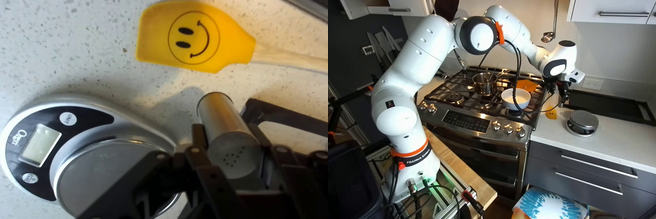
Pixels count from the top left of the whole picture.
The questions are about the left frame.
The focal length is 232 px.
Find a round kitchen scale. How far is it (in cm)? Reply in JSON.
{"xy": [69, 117], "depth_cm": 22.6}
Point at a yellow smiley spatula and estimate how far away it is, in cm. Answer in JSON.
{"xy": [194, 37], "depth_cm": 21.8}
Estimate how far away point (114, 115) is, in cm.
23.4
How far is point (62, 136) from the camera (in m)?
0.236
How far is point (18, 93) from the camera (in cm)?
22.6
